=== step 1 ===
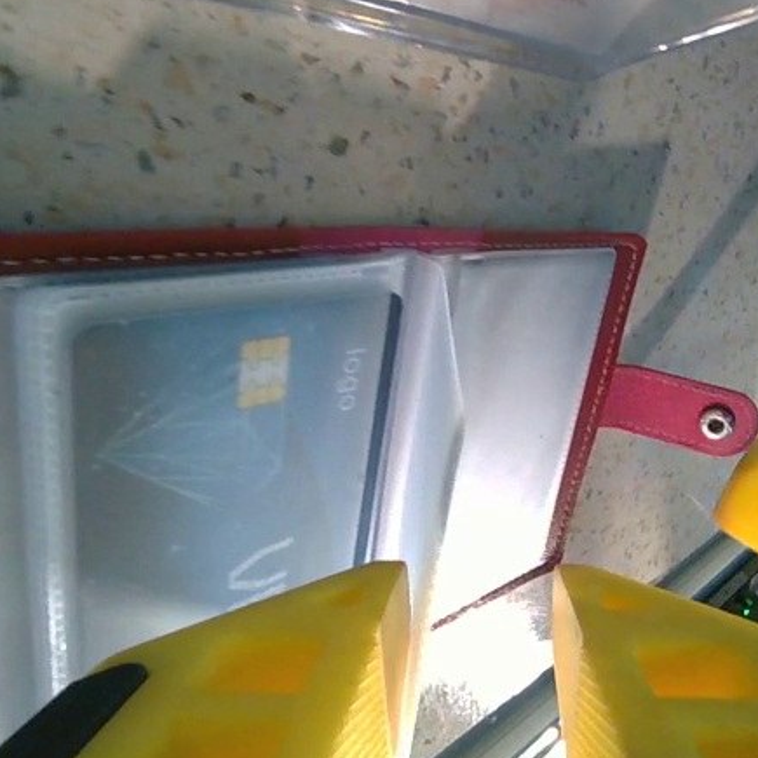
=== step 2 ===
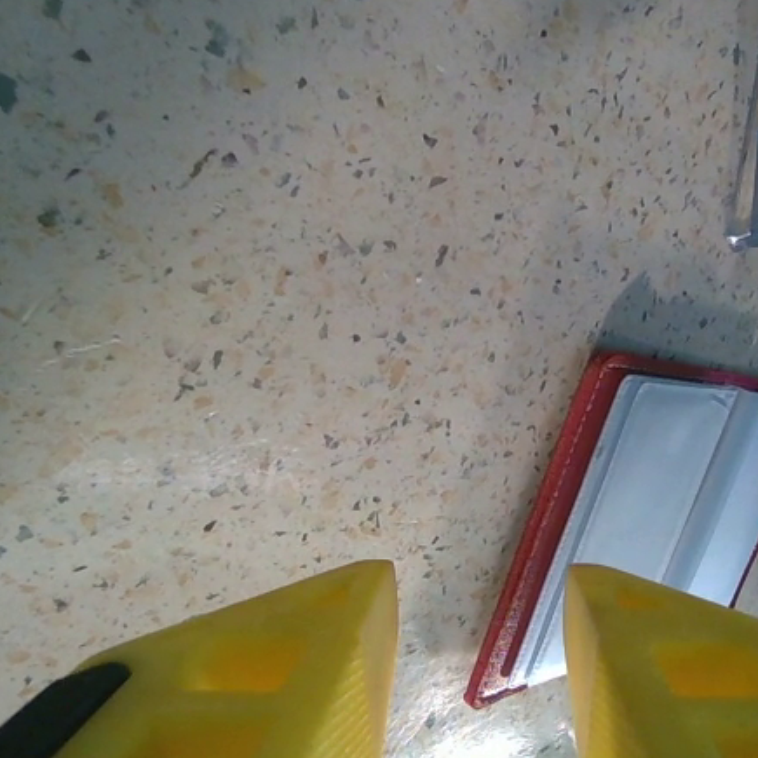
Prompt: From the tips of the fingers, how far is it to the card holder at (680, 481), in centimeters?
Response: 12.6

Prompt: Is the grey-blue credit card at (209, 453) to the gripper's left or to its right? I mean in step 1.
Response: left

